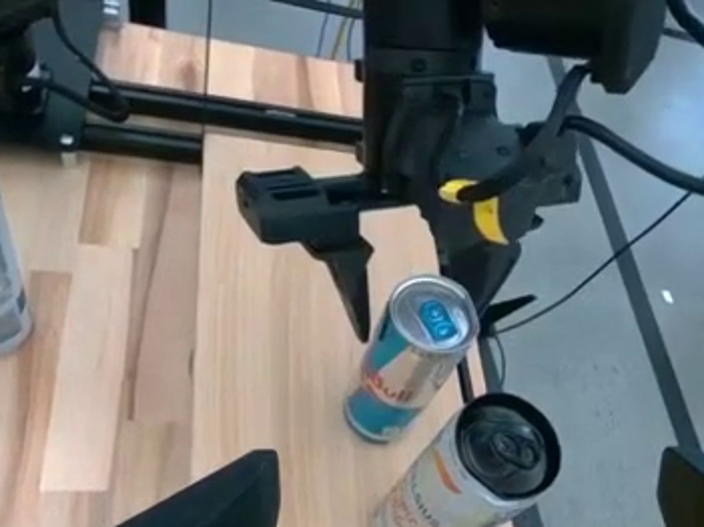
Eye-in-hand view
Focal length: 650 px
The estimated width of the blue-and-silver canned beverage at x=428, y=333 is 49 millimetres.
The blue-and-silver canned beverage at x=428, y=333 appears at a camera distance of 360 millimetres.
